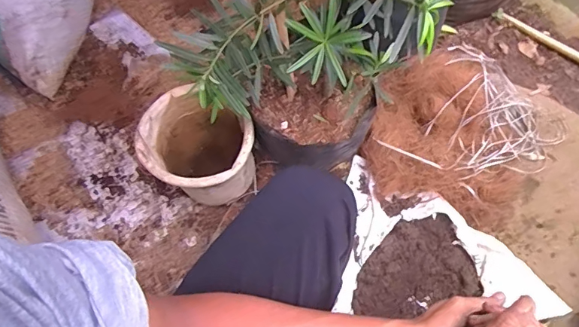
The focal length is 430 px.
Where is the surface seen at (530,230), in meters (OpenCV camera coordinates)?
(0.470, 0.130, 0.843)

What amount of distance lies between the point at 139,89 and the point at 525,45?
0.97 metres

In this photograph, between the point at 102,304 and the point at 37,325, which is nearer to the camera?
the point at 37,325

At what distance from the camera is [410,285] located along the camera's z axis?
0.78 m

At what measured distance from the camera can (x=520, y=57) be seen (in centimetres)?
108.0

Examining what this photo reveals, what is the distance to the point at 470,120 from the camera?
856 millimetres

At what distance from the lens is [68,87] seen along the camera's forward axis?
106.5 cm

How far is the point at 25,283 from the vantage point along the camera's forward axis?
239 millimetres

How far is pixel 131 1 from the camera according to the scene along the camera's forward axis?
1.21 metres

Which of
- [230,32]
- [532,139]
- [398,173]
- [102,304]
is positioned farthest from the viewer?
[532,139]

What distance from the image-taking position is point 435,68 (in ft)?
2.85

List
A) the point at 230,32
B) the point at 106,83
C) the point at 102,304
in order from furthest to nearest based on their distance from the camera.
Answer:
the point at 106,83
the point at 230,32
the point at 102,304

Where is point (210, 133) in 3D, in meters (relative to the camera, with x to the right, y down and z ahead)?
(-0.175, -0.065, 0.953)

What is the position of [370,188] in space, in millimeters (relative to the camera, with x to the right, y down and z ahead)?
(160, 50, 854)

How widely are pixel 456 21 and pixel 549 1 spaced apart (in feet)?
0.82

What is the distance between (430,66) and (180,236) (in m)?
0.63

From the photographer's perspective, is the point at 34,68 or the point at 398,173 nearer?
the point at 398,173

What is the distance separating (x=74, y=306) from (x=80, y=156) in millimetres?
789

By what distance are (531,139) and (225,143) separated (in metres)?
0.66

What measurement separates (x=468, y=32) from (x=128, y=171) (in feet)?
2.96

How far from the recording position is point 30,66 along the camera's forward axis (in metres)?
1.00

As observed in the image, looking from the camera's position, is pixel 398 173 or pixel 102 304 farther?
pixel 398 173

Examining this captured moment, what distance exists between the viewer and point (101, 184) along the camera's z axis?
0.95 m
